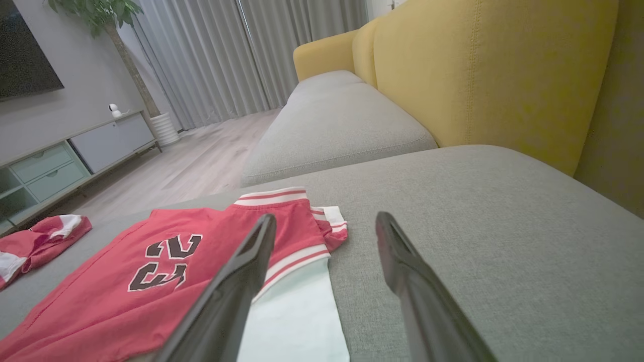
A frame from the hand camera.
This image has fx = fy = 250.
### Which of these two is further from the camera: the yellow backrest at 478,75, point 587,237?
yellow backrest at 478,75

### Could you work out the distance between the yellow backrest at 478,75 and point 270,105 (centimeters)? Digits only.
351.7

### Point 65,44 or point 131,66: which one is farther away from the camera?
point 131,66

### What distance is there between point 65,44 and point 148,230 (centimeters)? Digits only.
322.8

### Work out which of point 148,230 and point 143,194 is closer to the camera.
point 148,230

